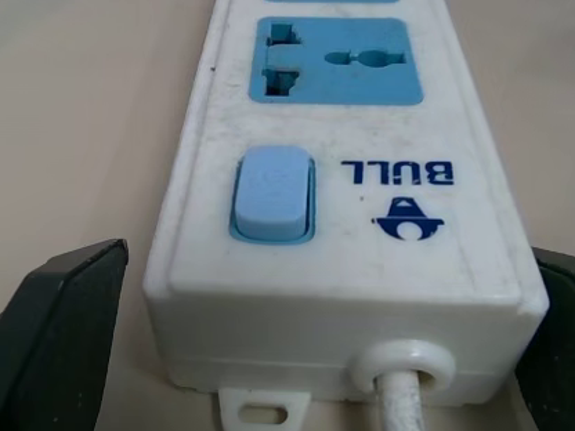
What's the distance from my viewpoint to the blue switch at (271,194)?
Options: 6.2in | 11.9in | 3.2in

3.2in

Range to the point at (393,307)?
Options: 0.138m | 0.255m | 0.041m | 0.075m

0.075m

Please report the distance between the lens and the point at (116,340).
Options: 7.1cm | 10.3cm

10.3cm

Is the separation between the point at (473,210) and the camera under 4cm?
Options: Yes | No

No

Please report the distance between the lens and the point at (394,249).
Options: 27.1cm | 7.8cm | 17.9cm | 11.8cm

7.8cm

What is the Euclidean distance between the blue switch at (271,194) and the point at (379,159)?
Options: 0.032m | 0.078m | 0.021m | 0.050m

0.021m

